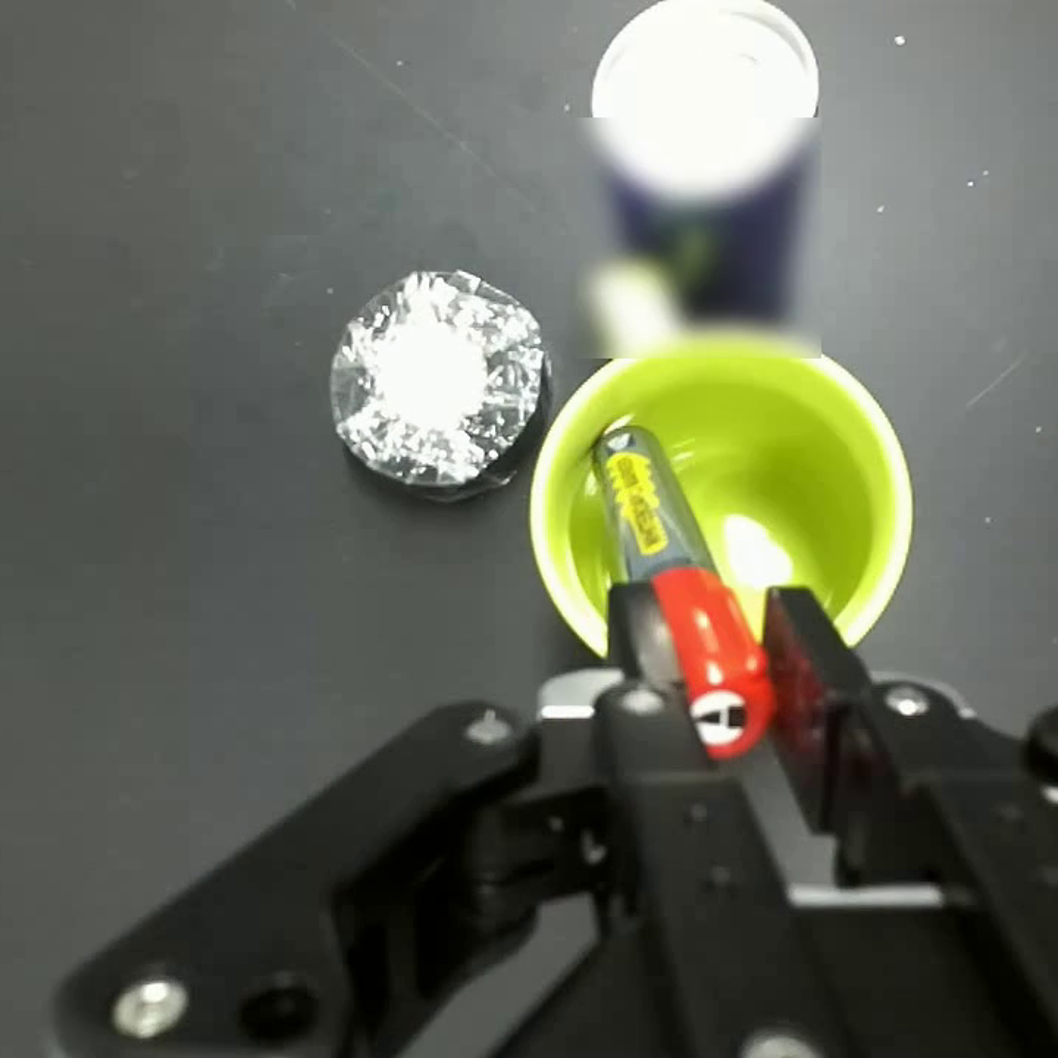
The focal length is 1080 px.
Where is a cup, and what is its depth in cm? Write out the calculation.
Pixel: (704, 85)
Edge pixels: (599, 153), (809, 163)
Apparent size = sqrt((809 - 599)^2 + (163 - 153)^2) = 210 px
Physical size ≈ 4.9 cm
Depth = focal length * physical size / apparent size = 1080 * 4.9 / 210 = 25.2 cm
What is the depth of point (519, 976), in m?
0.340
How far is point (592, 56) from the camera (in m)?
0.379
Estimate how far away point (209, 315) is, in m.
0.390
